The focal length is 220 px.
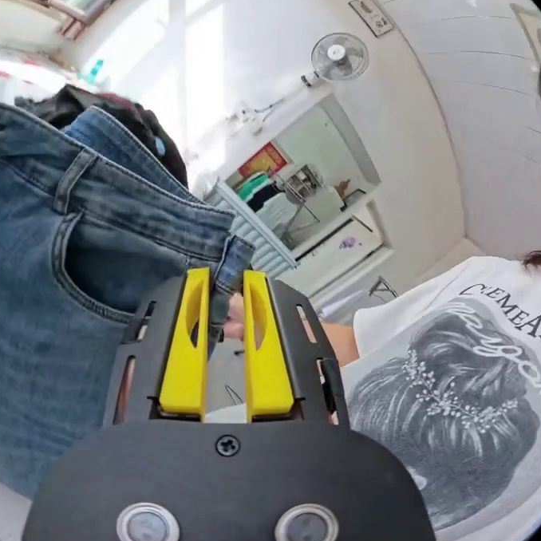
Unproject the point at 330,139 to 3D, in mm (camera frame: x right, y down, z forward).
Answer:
(679, -1370, 2128)

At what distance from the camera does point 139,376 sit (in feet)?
0.196

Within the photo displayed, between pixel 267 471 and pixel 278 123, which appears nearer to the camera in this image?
pixel 267 471

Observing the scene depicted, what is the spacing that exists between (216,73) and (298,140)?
1014mm

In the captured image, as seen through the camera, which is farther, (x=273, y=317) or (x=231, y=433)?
(x=273, y=317)

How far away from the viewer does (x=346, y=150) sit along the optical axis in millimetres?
2236

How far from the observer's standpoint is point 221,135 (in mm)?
1838

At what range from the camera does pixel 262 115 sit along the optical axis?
71.05 inches

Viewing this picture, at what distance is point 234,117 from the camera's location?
1.758 meters

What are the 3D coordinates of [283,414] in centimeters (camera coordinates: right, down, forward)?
(0.6, 4.5, 6.3)

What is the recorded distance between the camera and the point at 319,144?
84.23 inches

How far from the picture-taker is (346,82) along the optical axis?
1.629 meters

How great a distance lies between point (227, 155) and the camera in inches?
77.71

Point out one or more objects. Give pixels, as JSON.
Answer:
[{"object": "white shirt", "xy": [486, 377]}, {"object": "light blue jeans", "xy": [32, 281]}]

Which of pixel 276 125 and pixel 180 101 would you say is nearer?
pixel 180 101

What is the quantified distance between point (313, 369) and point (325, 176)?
2.640m

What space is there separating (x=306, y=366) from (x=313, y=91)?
242.6 centimetres
